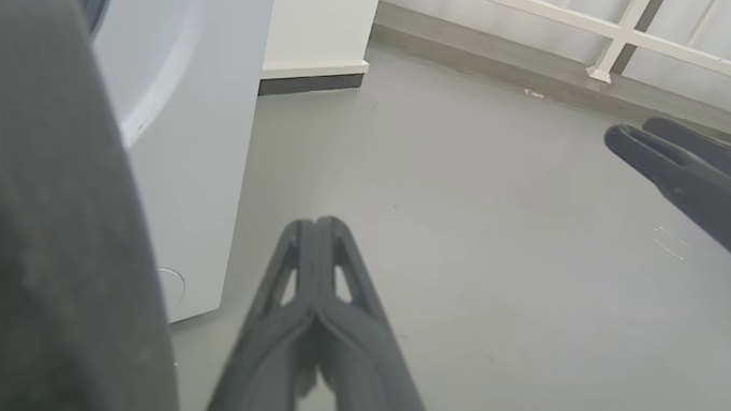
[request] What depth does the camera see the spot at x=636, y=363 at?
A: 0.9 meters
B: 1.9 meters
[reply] A
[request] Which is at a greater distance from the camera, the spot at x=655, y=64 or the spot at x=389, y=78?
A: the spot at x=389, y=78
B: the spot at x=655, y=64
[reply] B
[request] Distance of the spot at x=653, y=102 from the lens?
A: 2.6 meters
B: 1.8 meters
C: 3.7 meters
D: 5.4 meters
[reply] B
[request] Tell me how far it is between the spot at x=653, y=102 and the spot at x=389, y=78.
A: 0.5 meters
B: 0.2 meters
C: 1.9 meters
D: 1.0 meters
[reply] D
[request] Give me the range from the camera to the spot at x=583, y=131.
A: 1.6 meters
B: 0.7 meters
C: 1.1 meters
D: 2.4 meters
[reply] A
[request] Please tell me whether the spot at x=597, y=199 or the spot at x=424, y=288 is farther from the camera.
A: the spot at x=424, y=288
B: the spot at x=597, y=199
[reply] B
